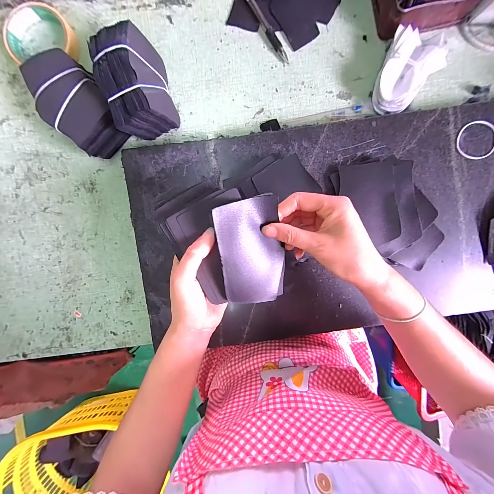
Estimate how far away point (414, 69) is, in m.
0.309
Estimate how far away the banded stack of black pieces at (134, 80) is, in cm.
30.5
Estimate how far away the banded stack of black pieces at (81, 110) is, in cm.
31.3
